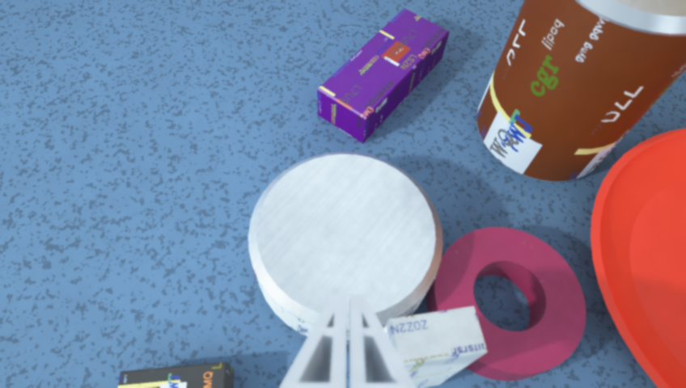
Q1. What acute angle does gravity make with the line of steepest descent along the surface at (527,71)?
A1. Approximately 0 deg

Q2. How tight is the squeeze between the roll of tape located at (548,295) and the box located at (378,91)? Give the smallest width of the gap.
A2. Approximately 7.8 cm

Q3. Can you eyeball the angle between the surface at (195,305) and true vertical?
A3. Approximately 90 deg

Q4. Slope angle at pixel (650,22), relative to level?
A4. Approximately 45 deg

